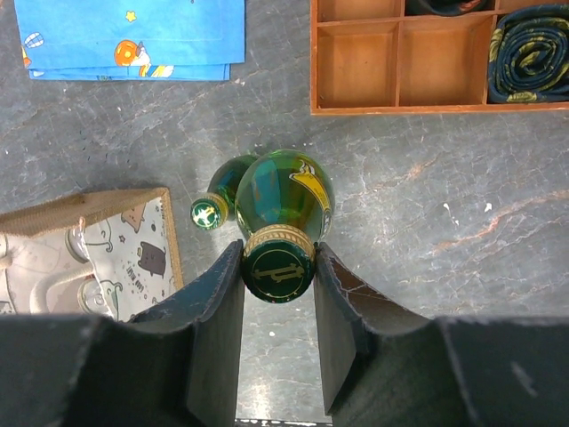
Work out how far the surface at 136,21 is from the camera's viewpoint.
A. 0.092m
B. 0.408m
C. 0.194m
B
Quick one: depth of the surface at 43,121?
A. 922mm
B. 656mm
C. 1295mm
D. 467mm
D
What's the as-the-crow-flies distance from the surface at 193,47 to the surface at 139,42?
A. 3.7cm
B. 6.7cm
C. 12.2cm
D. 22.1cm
B
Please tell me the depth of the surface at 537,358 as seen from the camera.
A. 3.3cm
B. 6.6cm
A
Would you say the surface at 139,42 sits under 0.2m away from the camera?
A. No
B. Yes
A
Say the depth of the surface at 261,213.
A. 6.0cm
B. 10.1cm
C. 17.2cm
C
